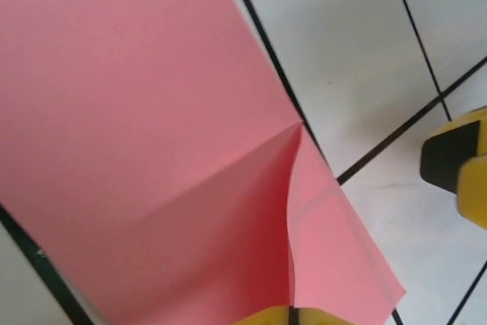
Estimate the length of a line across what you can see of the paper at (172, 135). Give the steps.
Real size ~ 9.5 cm
Opposite edges: (21, 225), (275, 75)
Size in pixels = sqrt((275 - 21)**2 + (225 - 75)**2) = 295 px
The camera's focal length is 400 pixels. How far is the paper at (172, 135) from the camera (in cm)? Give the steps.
Depth = focal length * real size / size in pixels = 400 * 9.5 / 295 = 12.9 cm
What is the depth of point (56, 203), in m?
0.103
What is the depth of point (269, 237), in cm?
14.3
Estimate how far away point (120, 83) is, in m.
0.116
